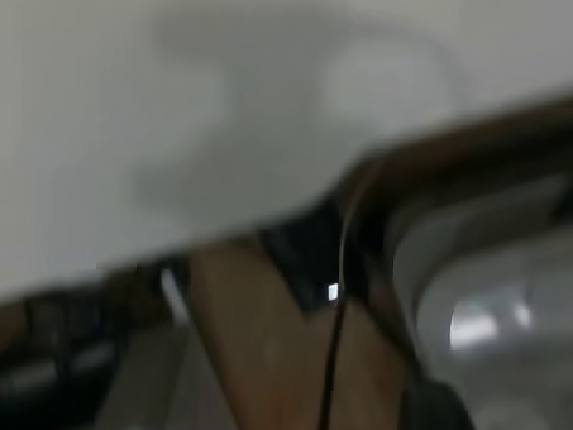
the depth at the spot at pixel (x=239, y=67)? Answer in a sentence. In camera coordinates, the spot at pixel (x=239, y=67) has a depth of 15.3in.
The spot at pixel (x=22, y=144) is how far from the camera? Answer in a sentence. By my estimate, the spot at pixel (x=22, y=144) is 15.6in from the camera.
Estimate how far from the lens the spot at pixel (x=80, y=52) is. Answer in a sentence. The spot at pixel (x=80, y=52) appears at a camera distance of 15.2in.
